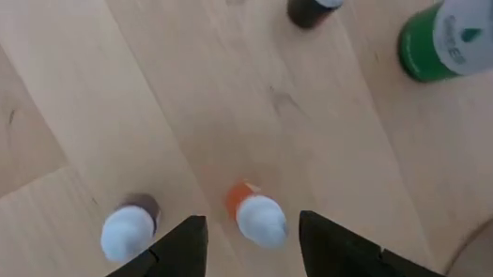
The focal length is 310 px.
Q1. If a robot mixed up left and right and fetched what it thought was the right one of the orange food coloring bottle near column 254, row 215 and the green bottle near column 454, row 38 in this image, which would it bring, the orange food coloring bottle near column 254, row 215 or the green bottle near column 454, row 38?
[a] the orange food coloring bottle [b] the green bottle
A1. [a]

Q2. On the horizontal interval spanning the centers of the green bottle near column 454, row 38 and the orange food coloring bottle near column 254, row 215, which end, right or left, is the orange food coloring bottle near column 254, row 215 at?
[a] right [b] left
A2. [b]

